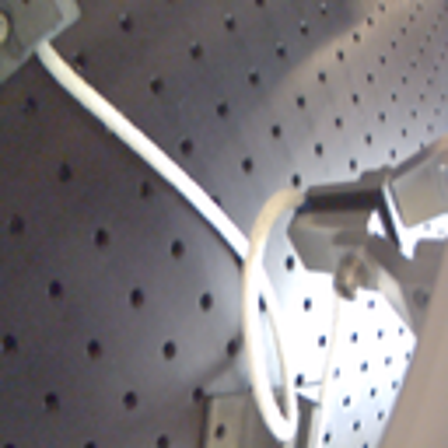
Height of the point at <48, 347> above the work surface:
0.0 centimetres
